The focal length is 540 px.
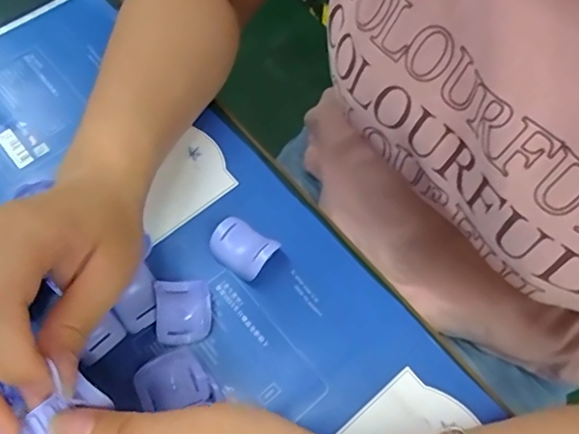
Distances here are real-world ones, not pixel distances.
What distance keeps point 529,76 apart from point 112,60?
0.779 feet

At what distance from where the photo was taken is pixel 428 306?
395 millimetres

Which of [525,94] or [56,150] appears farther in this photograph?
[56,150]

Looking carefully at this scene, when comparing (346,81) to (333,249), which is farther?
(333,249)

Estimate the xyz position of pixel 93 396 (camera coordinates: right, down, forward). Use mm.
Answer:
(-81, 74, 216)

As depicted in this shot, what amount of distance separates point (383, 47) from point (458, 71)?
0.038 metres

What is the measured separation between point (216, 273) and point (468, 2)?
196mm

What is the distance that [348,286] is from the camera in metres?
0.327

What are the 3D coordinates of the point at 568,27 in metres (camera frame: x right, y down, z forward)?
(0.101, -0.069, 0.200)

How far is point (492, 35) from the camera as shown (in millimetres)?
221

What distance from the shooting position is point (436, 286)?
0.390 metres

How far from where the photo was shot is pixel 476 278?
38.0 centimetres

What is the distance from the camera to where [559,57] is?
206 mm

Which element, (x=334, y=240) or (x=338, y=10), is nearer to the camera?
(x=338, y=10)

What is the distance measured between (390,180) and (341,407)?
17.8 centimetres

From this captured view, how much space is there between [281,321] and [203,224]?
77mm

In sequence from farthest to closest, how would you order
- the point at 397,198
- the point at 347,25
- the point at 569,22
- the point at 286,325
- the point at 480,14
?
1. the point at 397,198
2. the point at 286,325
3. the point at 347,25
4. the point at 480,14
5. the point at 569,22

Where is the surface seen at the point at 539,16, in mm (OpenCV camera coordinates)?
(93, -74, 205)

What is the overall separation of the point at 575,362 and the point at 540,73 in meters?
0.270

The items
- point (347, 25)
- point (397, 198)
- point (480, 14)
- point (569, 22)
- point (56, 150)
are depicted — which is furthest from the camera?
point (397, 198)

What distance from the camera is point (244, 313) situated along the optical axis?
314 millimetres

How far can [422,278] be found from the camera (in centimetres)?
39.2

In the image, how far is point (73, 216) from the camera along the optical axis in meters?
0.210
